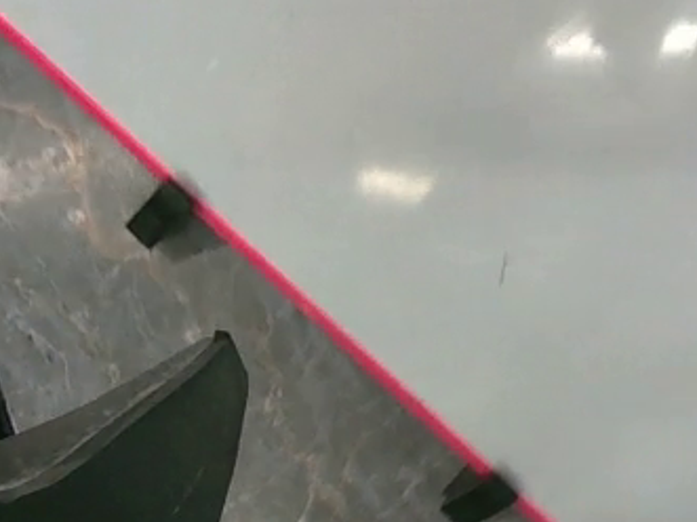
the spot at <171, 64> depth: 31.3 cm
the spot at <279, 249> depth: 32.8 cm
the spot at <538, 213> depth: 27.5 cm
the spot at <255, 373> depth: 35.9 cm
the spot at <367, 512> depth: 35.4 cm
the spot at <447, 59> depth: 26.4 cm
